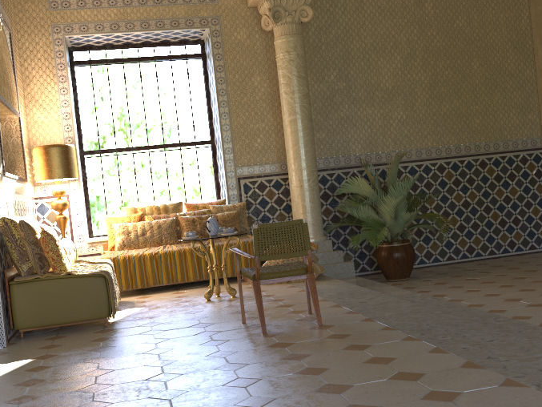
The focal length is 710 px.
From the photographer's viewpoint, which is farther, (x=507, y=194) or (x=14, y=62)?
(x=507, y=194)

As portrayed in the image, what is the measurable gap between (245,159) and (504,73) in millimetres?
6103

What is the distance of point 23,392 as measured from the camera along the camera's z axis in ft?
20.6

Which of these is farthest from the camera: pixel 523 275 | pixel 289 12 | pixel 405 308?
pixel 289 12

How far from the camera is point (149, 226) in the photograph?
43.3 feet

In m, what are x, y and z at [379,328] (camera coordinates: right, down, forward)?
(1.13, 1.31, 7.40)

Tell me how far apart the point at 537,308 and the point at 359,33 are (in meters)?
7.54

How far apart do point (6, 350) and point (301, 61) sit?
25.8 ft

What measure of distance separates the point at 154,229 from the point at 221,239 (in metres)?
1.25

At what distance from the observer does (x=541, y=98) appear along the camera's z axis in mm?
15601

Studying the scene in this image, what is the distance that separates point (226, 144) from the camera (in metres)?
14.3

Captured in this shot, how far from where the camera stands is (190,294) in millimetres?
11905

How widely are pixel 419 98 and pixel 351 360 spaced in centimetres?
1001

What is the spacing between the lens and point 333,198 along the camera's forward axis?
14723 millimetres

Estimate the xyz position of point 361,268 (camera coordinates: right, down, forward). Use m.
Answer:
(1.90, 1.37, 14.83)

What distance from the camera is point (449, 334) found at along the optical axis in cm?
678

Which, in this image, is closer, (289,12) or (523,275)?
(523,275)

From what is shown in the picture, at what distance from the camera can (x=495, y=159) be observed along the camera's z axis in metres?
15.5

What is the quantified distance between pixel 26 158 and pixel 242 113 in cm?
425

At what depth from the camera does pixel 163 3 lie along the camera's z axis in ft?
46.1

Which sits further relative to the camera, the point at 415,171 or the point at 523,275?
the point at 415,171

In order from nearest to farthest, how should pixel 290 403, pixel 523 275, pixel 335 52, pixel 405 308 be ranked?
pixel 290 403 → pixel 405 308 → pixel 523 275 → pixel 335 52

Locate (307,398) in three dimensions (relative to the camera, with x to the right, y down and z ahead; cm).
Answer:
(26, 142, 515)
